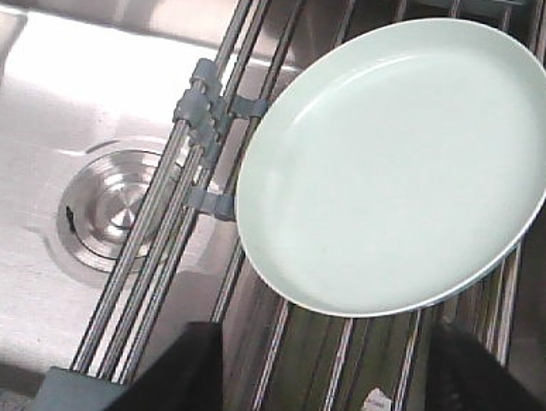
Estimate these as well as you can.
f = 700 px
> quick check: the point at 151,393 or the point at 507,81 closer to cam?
The point at 151,393 is nearer the lens.
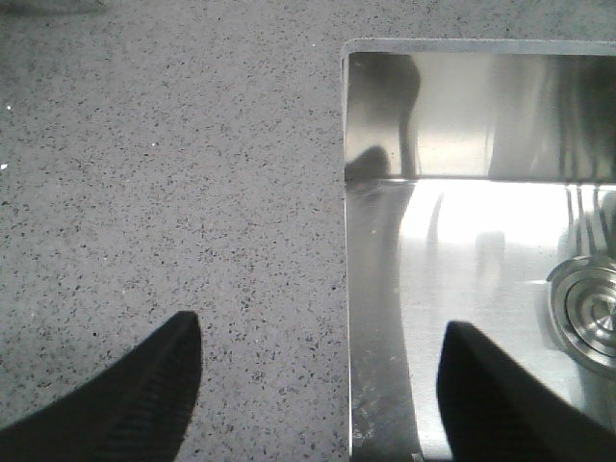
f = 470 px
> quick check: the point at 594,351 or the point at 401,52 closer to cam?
The point at 401,52 is nearer the lens.
